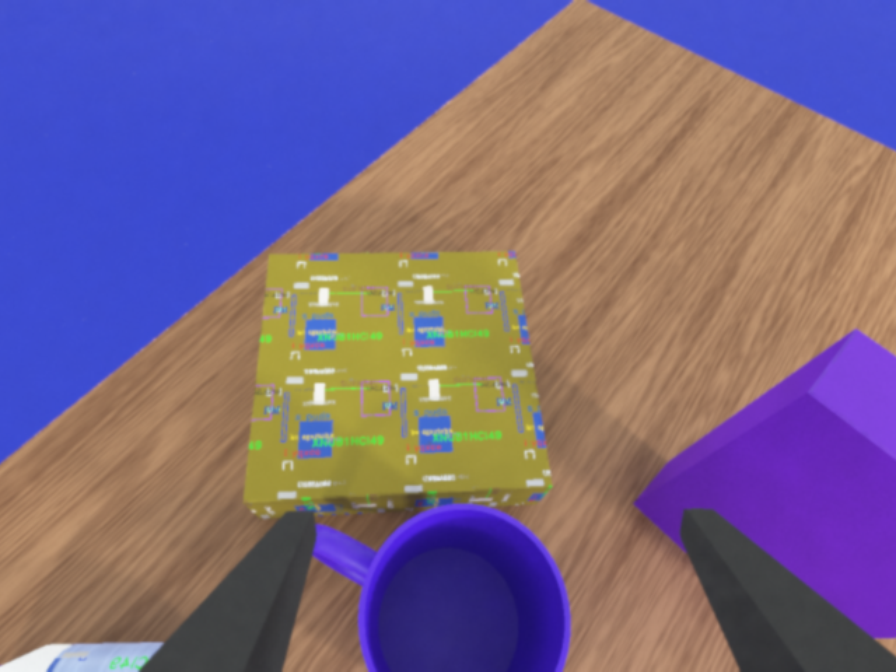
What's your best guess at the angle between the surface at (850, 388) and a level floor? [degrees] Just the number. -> 0
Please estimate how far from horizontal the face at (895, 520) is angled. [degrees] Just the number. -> 90
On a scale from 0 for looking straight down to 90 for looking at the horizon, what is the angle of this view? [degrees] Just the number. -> 29
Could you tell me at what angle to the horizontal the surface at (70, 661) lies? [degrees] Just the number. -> 47
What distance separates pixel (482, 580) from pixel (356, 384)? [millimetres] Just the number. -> 111
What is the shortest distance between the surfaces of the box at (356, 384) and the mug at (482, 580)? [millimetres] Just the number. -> 15
